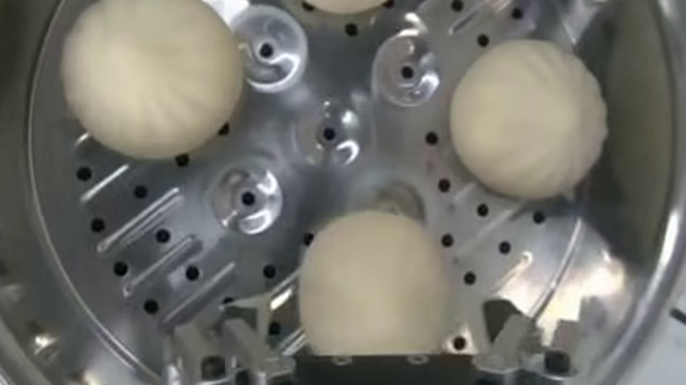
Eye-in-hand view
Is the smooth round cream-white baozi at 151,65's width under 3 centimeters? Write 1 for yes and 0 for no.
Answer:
0
